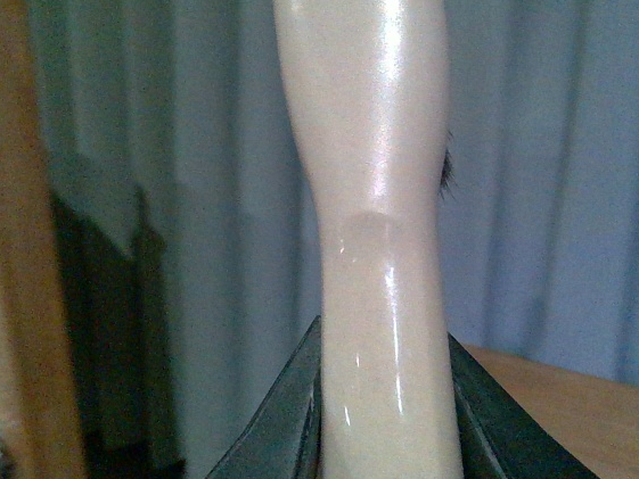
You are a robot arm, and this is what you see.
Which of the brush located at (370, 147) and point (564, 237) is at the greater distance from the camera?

point (564, 237)

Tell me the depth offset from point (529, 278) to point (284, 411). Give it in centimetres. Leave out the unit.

-54.0

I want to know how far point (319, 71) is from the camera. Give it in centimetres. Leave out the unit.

9.1

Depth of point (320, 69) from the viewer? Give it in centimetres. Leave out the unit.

9.1

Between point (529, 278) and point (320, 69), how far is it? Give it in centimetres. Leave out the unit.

59.9

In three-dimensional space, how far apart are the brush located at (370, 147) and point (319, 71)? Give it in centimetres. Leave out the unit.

2.0

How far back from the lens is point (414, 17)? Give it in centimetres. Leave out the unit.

8.9

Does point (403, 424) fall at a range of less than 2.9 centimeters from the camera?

nope

